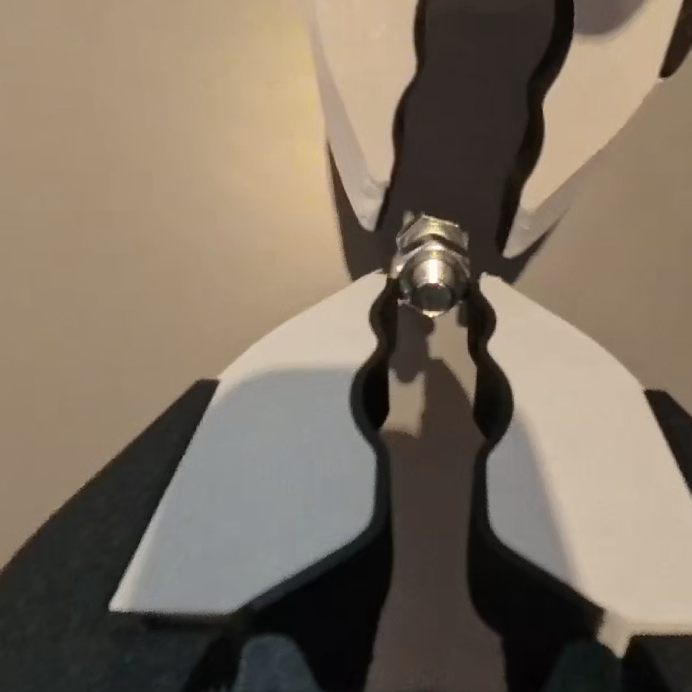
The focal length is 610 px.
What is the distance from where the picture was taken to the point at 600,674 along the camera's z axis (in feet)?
0.182

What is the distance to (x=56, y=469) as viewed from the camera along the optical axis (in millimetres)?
263

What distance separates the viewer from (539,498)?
0.242 feet

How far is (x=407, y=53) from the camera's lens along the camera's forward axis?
128 mm

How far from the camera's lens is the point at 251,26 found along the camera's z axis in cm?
24.2

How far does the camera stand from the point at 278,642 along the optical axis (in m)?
0.062

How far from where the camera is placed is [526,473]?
7.7 centimetres
